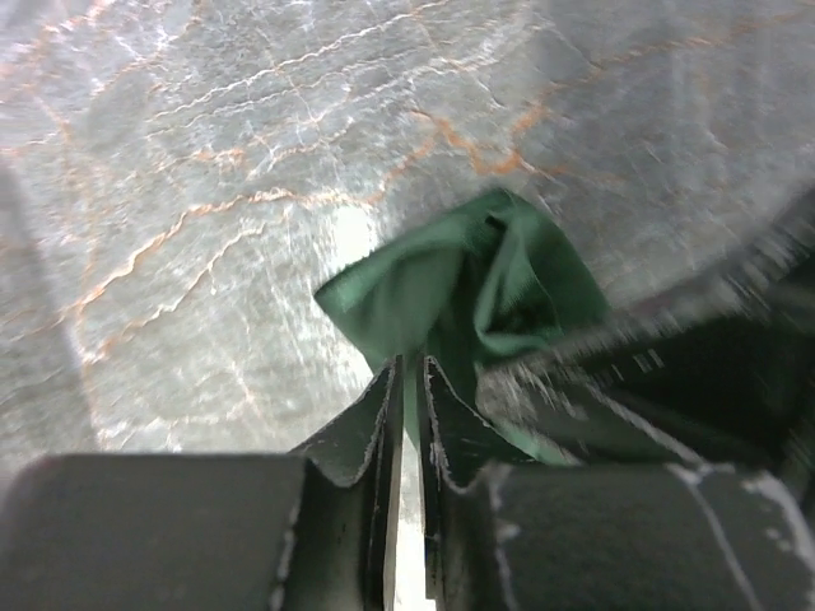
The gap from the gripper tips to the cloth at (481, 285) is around 4cm.
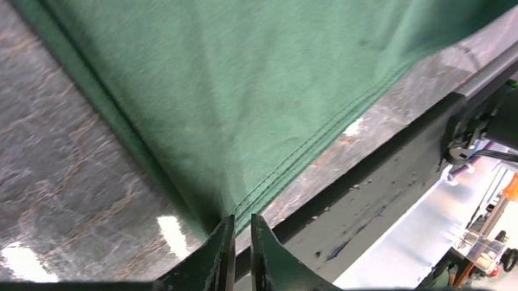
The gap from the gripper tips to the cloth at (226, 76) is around 6cm.
